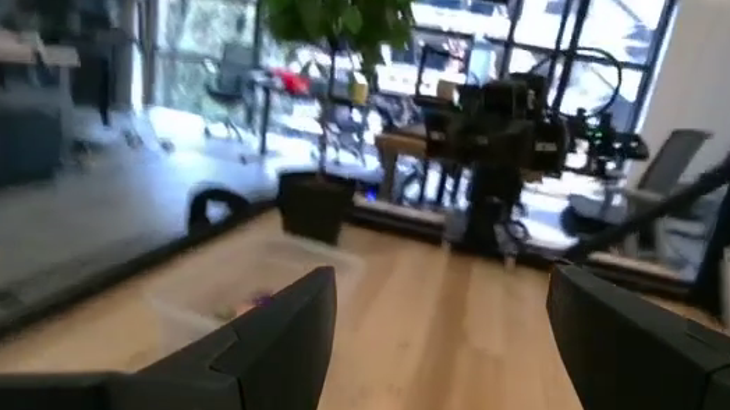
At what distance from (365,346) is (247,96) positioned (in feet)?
13.50

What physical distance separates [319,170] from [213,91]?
4.00 meters

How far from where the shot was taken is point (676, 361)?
0.06m

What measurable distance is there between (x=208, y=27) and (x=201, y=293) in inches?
174.16

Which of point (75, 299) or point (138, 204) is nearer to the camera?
point (75, 299)

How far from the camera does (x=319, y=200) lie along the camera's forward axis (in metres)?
0.63

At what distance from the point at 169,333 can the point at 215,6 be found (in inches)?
176.67

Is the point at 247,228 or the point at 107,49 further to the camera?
the point at 107,49

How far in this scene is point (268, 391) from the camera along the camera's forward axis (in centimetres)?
6.8

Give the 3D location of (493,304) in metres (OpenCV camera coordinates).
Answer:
(0.169, 0.130, 0.578)

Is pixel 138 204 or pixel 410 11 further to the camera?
pixel 138 204

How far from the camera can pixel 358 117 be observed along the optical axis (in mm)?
3759

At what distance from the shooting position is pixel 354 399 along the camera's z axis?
1.217ft

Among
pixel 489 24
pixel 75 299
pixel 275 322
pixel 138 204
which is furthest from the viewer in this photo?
pixel 489 24

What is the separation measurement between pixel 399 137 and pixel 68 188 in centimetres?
240.5

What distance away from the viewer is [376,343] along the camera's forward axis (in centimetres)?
45.4

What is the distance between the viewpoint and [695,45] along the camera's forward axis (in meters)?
3.58

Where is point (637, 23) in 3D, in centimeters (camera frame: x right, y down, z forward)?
(237.1, -158.4, 374.0)

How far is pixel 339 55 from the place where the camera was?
0.61 m

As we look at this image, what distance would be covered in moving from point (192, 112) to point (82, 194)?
1544 millimetres

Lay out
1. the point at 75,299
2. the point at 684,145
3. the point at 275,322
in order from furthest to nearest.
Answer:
1. the point at 684,145
2. the point at 75,299
3. the point at 275,322

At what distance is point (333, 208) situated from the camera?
64.3 centimetres

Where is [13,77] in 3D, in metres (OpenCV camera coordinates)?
(-2.385, -0.867, 3.223)
